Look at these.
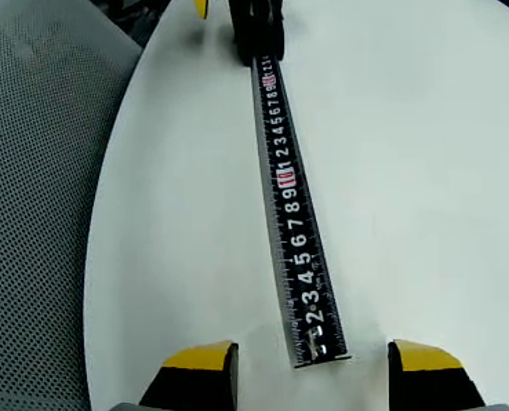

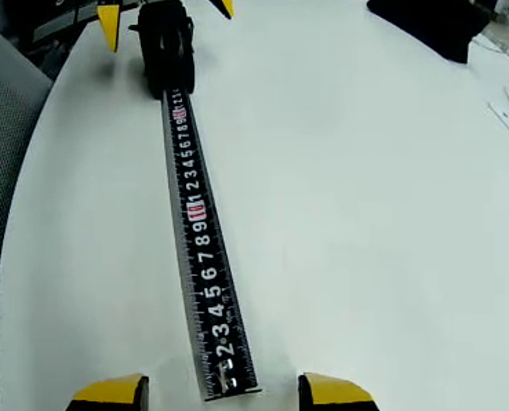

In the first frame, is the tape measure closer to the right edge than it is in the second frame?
Yes

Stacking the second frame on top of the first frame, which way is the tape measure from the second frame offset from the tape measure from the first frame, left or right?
Left

